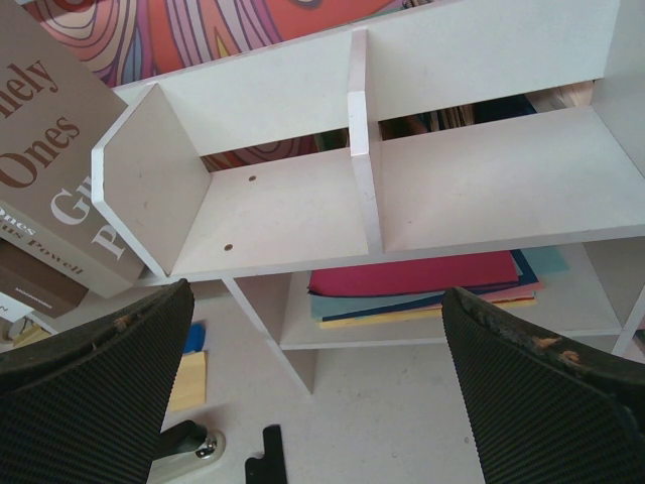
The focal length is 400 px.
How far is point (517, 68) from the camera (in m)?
0.319
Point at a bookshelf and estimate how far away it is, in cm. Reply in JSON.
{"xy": [549, 178], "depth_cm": 30.0}
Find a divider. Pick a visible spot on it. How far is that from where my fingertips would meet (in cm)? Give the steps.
Where the fingertips would meet: at (317, 293), depth ≈ 14.9 cm
Divider: at (361, 96), depth ≈ 23.5 cm
Ahead = object depth − fingertip depth = 23.5 − 14.9 = 8.6 cm
Right of the fingertips ≈ 2.5 cm
Down from the fingertips ≈ -10.6 cm
Straight-line distance = √(ahead² + right² + down²) = √(8.6² + 2.5² + (-10.6)²) = 13.9 cm
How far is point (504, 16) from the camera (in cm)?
29.1
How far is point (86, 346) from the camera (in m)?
0.085
